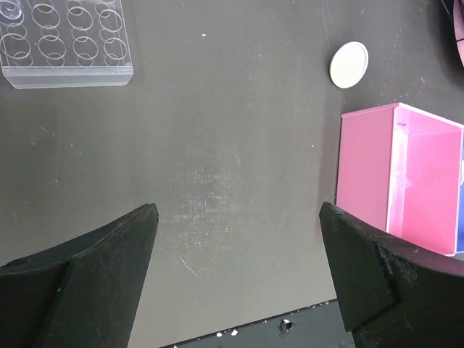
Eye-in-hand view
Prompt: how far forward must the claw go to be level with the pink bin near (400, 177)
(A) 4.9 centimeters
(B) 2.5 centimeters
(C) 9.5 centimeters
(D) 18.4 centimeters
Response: D

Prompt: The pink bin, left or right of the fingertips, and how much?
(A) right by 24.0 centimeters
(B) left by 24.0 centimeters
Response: A

